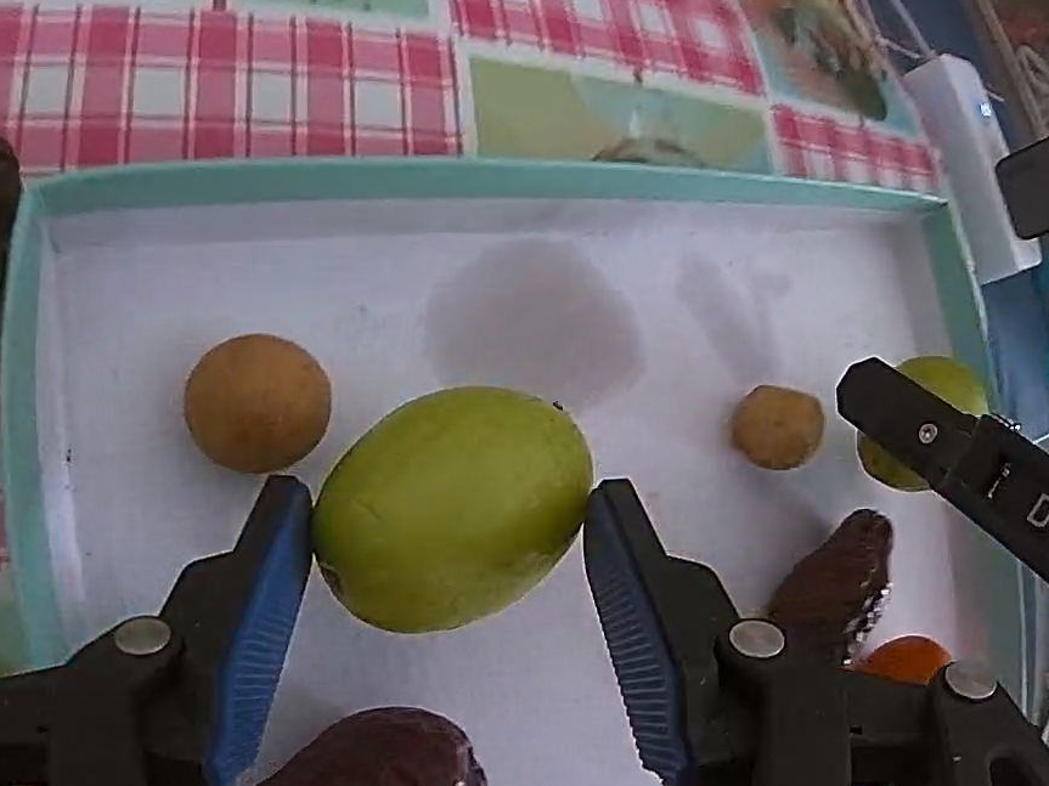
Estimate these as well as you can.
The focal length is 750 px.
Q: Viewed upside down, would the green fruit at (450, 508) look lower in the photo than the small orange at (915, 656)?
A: yes
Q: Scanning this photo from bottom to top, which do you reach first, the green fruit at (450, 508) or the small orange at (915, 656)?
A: the small orange
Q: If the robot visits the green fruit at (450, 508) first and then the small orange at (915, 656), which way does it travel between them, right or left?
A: right
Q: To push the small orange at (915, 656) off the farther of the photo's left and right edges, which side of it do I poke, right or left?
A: right
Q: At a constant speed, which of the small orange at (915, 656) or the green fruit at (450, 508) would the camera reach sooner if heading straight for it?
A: the green fruit
